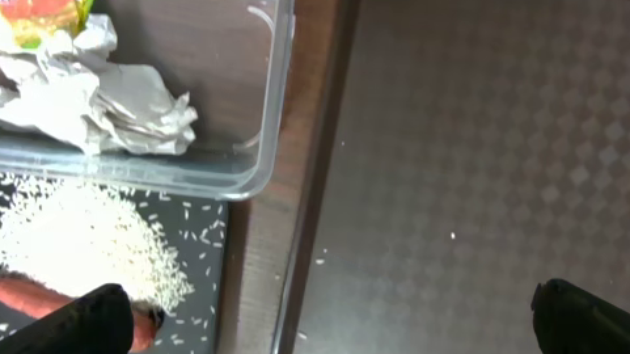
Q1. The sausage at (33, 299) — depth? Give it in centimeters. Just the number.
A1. 30.9

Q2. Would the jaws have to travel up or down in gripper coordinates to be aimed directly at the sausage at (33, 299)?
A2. down

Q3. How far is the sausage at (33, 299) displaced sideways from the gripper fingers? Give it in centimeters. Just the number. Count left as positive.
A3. 21.7

